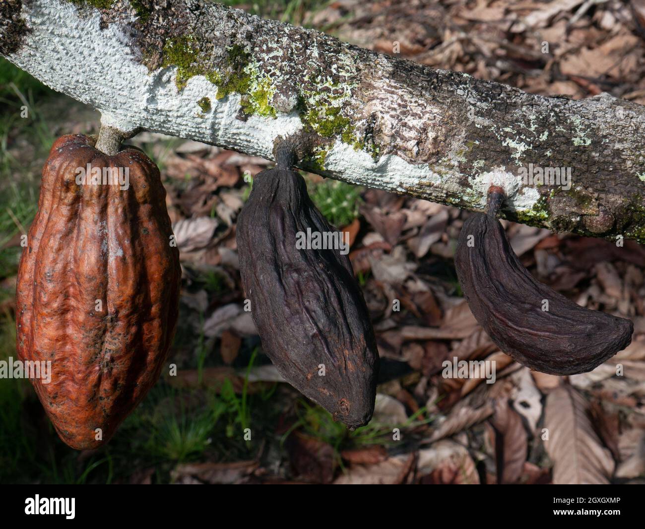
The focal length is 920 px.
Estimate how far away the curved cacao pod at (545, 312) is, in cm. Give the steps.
Edges: (464, 223), (600, 365)
Physical size ≈ 10.1 cm
Size in the image = √((600 - 464)² + (365 - 223)²) = 197 px
Distance from the camera = focal length × physical size / size in the image = 920 × 10.1 / 197 = 47.2 cm
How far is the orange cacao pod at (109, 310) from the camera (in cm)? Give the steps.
Edges: (128, 146), (69, 447)
Physical size ≈ 17.0 cm
Size in the image = √((128 - 69)² + (447 - 146)²) = 307 px
Distance from the camera = focal length × physical size / size in the image = 920 × 17.0 / 307 = 50.9 cm
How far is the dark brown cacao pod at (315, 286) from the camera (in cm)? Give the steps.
Edges: (277, 146), (368, 421)
Physical size ≈ 14.2 cm
Size in the image = √((368 - 277)² + (421 - 146)²) = 290 px
Distance from the camera = focal length × physical size / size in the image = 920 × 14.2 / 290 = 45.0 cm
